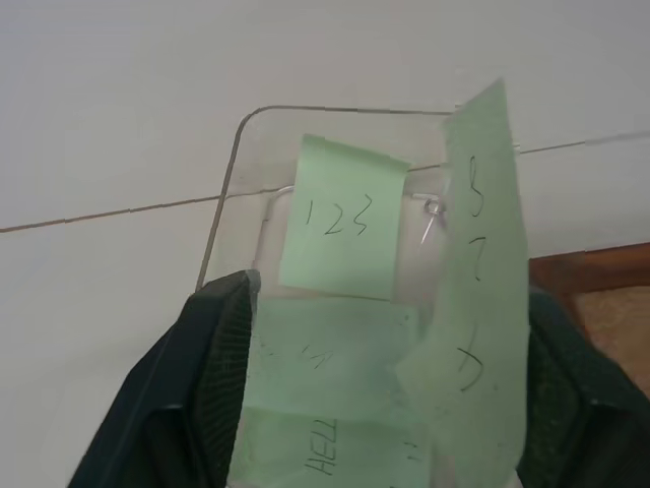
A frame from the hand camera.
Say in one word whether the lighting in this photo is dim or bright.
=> Dim
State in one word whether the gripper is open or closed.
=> Open
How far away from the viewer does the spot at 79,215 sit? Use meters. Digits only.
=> 0.222
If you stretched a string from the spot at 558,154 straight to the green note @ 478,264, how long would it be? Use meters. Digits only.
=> 0.186
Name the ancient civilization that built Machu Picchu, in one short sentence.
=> The Inca civilization built Machu Picchu.
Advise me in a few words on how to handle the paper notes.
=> Grip gently to avoid creasing them
